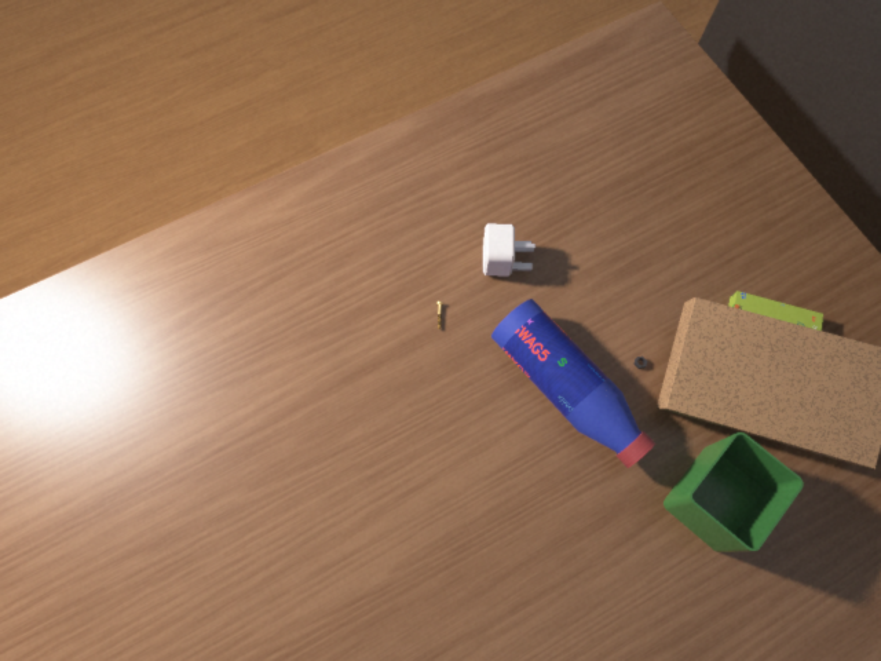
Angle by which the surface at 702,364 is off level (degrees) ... 15
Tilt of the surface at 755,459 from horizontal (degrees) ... 90
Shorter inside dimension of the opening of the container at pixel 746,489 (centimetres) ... 6
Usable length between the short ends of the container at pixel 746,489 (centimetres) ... 6
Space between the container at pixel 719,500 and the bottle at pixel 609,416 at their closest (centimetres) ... 4
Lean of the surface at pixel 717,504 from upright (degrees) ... 90
